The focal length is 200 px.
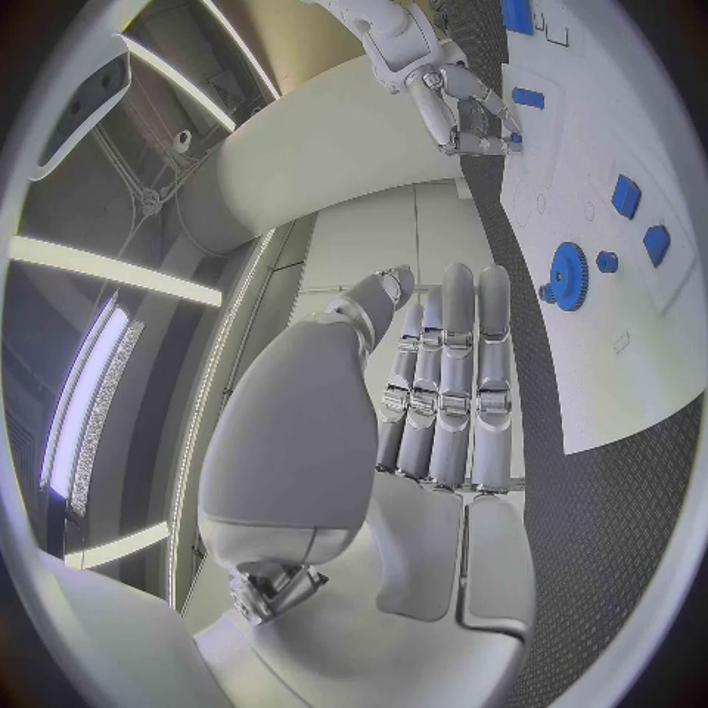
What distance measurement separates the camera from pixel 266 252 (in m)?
1.78

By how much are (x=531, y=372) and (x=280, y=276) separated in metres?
1.90

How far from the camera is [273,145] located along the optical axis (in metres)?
0.92

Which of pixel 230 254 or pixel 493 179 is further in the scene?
pixel 230 254

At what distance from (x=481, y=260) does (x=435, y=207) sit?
0.48 meters

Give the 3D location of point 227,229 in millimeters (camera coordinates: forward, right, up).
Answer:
(1432, -1159, 907)

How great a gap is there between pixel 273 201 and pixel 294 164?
1.051 feet

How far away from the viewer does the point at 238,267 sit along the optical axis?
5.211 ft

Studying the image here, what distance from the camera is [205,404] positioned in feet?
4.49

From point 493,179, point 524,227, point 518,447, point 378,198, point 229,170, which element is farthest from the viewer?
point 378,198

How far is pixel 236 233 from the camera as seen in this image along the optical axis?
58.71 inches

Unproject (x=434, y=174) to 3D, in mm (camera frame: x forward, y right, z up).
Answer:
(1064, 503, 961)

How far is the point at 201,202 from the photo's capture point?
1160 millimetres

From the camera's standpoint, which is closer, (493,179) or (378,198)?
(493,179)

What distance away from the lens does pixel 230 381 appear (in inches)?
62.42

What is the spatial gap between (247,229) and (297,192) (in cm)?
58.9

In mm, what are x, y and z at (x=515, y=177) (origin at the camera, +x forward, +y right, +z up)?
(223, 264, 240)

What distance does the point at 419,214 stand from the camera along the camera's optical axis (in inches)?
49.03

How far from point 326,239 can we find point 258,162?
673mm

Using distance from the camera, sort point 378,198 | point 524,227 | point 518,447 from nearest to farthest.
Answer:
point 524,227 < point 518,447 < point 378,198

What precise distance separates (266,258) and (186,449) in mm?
1557

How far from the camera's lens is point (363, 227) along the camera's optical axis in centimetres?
135.0
